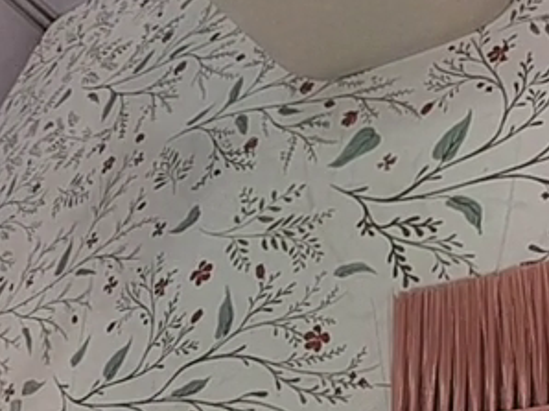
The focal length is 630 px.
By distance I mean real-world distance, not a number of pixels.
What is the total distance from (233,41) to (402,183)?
0.249m

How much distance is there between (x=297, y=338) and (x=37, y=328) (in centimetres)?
26.0

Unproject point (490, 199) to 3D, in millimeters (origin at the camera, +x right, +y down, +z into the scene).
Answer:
(101, -2, 281)

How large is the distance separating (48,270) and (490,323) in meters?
0.388

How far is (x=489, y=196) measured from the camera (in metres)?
0.282

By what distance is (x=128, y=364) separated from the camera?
0.382 meters

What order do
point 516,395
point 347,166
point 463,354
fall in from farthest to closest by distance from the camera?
1. point 347,166
2. point 463,354
3. point 516,395

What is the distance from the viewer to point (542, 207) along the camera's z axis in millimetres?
262

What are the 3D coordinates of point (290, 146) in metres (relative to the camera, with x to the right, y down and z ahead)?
(0.010, -0.037, 0.393)

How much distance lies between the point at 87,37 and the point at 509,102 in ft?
1.982

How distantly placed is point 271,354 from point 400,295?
0.079m

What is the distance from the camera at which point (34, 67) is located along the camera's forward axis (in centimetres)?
85.1

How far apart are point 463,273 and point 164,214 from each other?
0.768ft

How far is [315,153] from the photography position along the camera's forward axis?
1.226 feet

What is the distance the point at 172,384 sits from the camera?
0.349 m

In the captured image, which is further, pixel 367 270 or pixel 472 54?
pixel 472 54

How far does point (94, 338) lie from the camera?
1.370ft

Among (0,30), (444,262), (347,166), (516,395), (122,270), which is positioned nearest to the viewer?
(516,395)

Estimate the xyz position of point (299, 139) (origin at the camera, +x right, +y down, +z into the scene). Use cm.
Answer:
(1.5, -4.1, 39.0)

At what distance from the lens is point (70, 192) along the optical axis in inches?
21.84

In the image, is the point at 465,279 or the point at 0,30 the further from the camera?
the point at 0,30

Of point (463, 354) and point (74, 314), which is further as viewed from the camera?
point (74, 314)

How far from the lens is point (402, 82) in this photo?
14.12 inches
